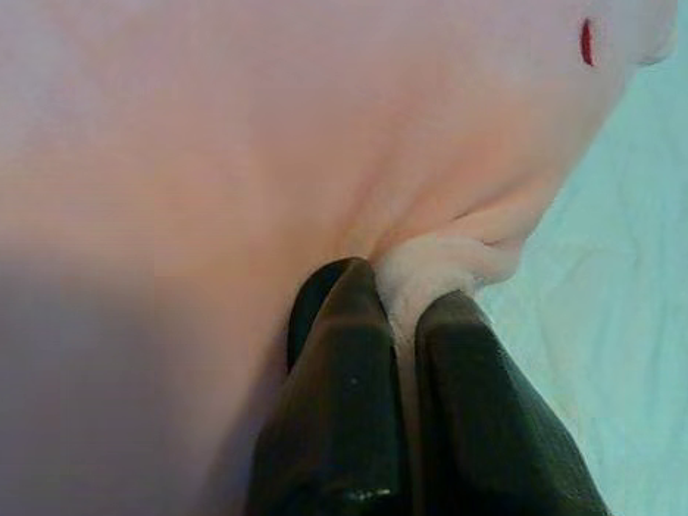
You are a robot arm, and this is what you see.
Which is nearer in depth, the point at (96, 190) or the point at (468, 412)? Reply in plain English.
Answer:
Out of the point at (96, 190) and the point at (468, 412), closest to the camera is the point at (468, 412).
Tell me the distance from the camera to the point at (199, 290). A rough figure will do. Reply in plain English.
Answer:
The distance between the lens and the point at (199, 290) is 3 inches.
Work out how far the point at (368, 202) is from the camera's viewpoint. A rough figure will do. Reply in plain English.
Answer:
From the viewpoint of this photo, the point at (368, 202) is 4 inches away.
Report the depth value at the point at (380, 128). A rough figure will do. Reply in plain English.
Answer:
The point at (380, 128) is at a depth of 4 inches.
